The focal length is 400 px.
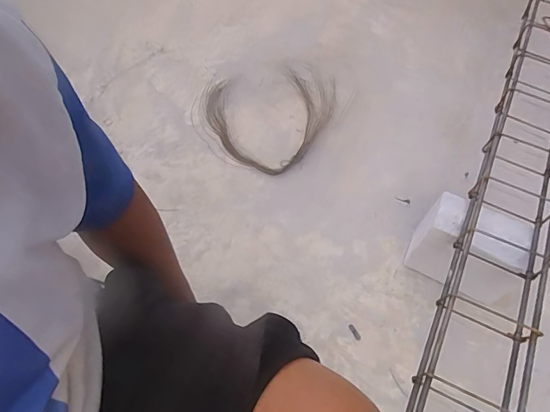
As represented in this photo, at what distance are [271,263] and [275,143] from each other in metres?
0.361

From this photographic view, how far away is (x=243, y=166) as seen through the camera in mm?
1065

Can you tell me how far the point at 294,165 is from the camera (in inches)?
42.65

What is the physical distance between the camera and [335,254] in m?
0.954

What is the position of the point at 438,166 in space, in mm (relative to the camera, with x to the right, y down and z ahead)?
(461, -111, 1124)

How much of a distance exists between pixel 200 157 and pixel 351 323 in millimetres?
563

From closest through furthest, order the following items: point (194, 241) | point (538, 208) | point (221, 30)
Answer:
point (538, 208) → point (194, 241) → point (221, 30)

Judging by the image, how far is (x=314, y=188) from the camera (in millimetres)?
1052

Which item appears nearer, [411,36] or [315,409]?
[315,409]

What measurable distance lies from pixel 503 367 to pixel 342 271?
0.363 metres

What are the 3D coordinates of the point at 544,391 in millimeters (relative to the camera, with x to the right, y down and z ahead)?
(540, 372, 802)

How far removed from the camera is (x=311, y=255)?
951 millimetres

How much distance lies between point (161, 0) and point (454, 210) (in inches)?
61.59

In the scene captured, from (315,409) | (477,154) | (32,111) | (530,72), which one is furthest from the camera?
(477,154)

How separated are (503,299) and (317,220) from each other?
43.4 centimetres

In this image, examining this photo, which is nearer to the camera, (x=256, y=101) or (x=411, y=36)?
(x=256, y=101)

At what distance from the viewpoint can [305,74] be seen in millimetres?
1277

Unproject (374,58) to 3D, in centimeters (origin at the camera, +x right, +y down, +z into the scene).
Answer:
(38.4, -56.5, 153.4)

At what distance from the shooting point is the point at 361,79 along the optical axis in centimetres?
151.5

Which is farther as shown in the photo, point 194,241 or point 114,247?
point 194,241

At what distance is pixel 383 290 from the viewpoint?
888 millimetres

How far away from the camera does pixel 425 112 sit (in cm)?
145.0

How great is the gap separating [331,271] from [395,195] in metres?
0.283
